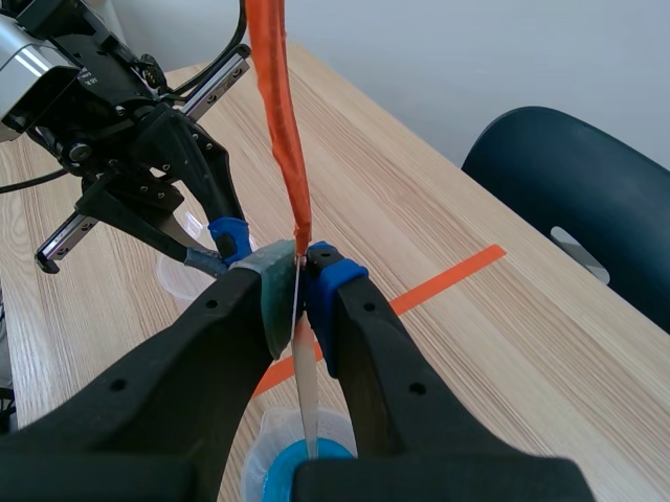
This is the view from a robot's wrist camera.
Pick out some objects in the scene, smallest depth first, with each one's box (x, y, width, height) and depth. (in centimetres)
clear plastic cup: [156, 211, 100, 101]; 40.4 cm
orange tape strip: [253, 245, 253, 151]; 41.1 cm
dark blue chair: [463, 107, 207, 226]; 57.5 cm

